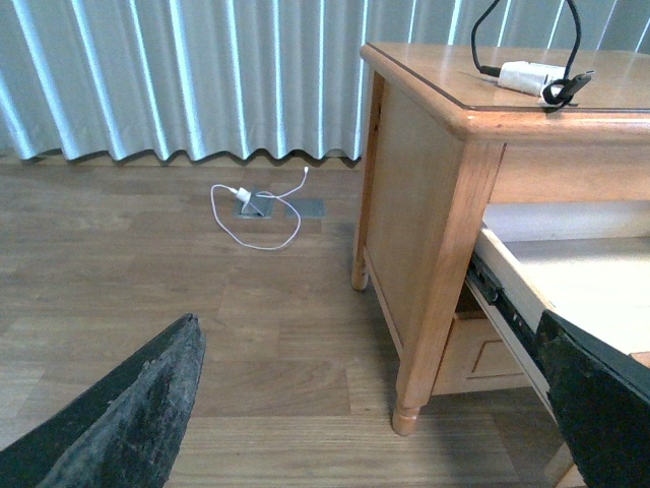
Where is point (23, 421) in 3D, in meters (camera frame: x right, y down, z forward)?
(-0.492, 0.281, 0.656)

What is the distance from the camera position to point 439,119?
0.363 m

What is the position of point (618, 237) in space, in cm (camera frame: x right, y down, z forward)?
(41.5, -1.7, 56.8)

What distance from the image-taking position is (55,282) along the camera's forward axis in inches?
37.58

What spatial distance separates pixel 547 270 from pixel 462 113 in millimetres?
275

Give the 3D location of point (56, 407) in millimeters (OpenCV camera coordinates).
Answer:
(-455, 267, 680)

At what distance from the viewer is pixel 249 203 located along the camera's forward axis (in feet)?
4.307

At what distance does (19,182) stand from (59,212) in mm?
332

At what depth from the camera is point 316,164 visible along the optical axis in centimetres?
162.5

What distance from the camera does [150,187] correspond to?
4.612 ft

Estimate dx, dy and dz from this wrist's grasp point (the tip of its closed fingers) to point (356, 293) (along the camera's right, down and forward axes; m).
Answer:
(0.066, 0.081, 0.849)

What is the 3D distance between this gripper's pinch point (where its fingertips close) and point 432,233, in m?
0.357

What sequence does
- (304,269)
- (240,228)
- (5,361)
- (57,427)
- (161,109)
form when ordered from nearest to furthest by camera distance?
(57,427) < (5,361) < (304,269) < (240,228) < (161,109)

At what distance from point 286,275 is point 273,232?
21.0 cm

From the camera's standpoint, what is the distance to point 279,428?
65.6 centimetres

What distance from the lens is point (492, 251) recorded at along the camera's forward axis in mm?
413

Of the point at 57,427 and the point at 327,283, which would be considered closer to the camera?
the point at 57,427

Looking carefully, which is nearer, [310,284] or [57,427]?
[57,427]

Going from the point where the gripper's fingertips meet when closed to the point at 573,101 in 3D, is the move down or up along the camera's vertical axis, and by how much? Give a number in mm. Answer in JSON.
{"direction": "up", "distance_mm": 156}

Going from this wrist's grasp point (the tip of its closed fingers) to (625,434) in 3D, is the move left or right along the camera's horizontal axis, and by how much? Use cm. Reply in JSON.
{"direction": "right", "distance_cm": 4.5}

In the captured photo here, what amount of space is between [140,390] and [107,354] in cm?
82.2

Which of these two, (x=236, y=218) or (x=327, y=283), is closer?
(x=327, y=283)

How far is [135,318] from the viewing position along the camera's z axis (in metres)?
0.862

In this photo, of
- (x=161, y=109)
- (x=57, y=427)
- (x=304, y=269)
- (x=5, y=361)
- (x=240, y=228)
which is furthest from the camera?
(x=161, y=109)

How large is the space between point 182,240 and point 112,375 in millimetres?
1109

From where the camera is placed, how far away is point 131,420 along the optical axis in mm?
73

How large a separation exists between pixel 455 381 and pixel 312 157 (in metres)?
1.239
